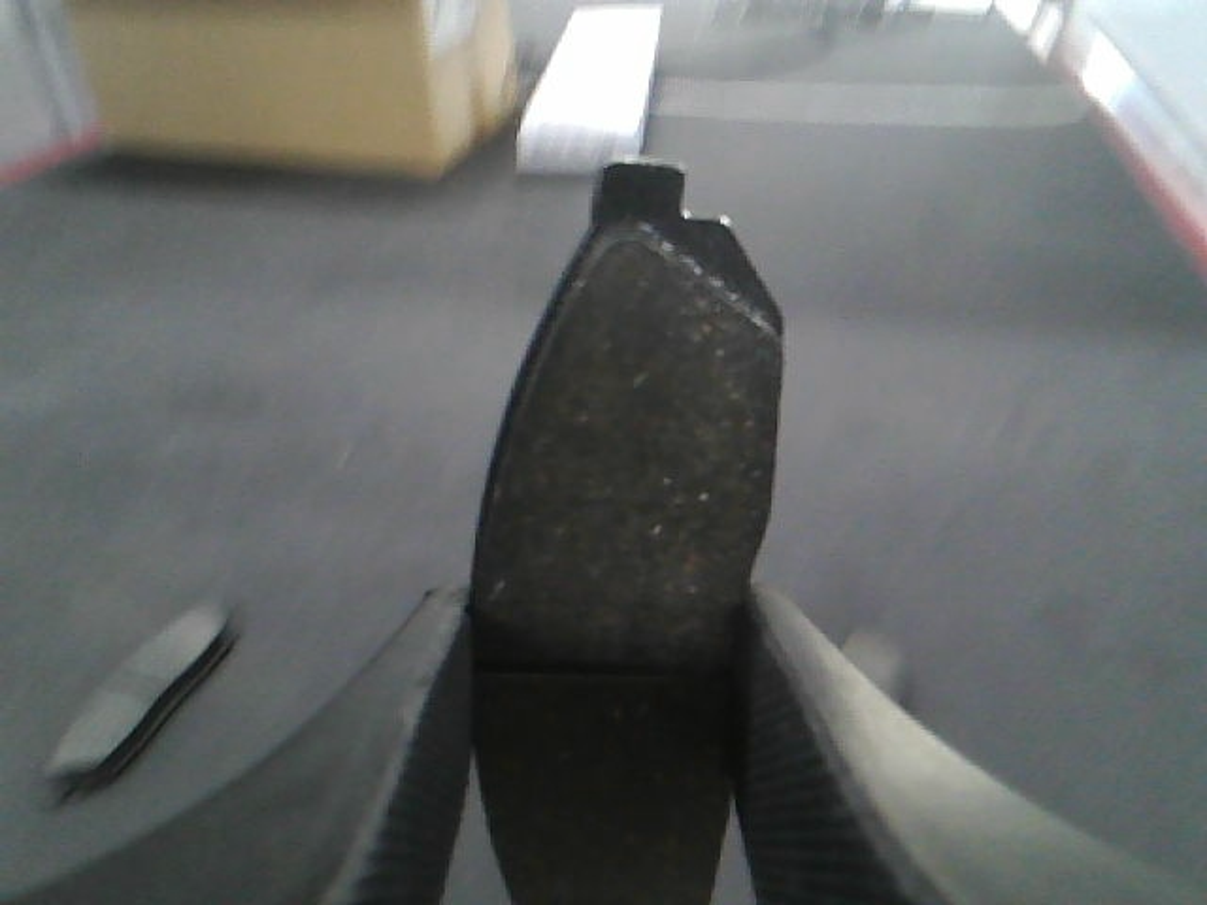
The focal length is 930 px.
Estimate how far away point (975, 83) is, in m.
1.352
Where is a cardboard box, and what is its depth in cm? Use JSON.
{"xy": [387, 85], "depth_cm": 103.7}
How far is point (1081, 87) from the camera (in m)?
1.305
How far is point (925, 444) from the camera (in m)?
0.613
